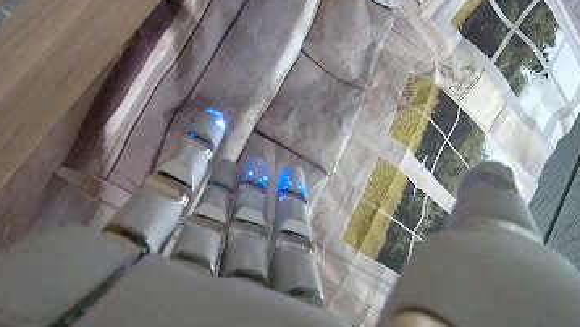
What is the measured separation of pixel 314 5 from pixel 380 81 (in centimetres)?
17.7

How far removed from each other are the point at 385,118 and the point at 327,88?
11.7cm

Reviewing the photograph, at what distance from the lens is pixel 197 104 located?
595 mm

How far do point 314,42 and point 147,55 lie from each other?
0.983 ft

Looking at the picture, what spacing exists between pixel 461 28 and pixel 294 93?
1.359 ft

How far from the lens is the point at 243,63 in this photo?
63.1 cm

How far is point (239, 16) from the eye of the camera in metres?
0.627

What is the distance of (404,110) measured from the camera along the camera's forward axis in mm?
669

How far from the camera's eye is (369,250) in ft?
1.975

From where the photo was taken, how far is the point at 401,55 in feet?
2.415

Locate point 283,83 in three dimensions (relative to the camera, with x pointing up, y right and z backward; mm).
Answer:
(130, -13, -653)

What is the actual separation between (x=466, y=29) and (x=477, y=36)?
29 millimetres

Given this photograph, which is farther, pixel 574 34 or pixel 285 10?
pixel 574 34

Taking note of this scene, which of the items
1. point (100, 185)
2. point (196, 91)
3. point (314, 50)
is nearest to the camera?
point (100, 185)

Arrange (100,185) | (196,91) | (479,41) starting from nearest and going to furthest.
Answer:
(100,185), (196,91), (479,41)

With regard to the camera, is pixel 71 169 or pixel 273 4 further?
pixel 273 4

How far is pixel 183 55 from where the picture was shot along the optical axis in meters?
0.587

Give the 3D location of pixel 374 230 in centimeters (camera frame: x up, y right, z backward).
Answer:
(-10.7, 14.2, -60.9)

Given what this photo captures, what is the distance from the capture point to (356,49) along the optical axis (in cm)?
71.2

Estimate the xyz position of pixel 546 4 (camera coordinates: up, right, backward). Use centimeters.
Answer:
(32.0, 56.2, -83.1)

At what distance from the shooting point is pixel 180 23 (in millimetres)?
579

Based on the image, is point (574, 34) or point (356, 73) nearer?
point (356, 73)

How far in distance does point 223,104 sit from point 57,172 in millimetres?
260
